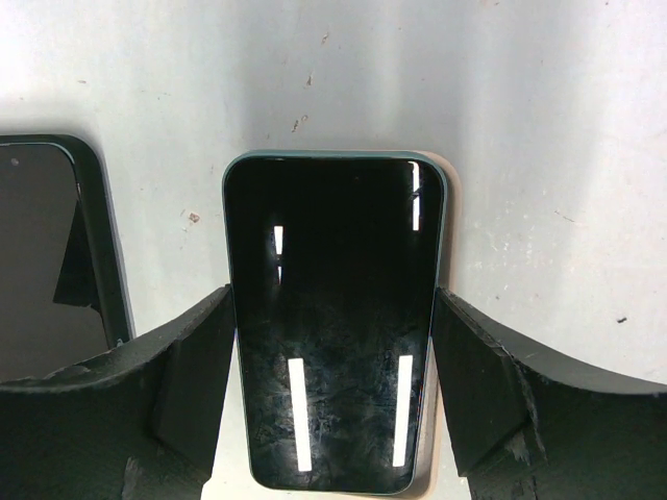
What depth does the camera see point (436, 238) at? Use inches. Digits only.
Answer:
5.2
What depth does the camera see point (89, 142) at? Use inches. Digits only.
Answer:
6.5
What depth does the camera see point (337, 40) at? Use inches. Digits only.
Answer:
5.6
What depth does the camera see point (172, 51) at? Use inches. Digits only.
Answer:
5.9
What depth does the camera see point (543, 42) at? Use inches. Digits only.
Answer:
5.2
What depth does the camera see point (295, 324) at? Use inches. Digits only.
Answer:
5.8
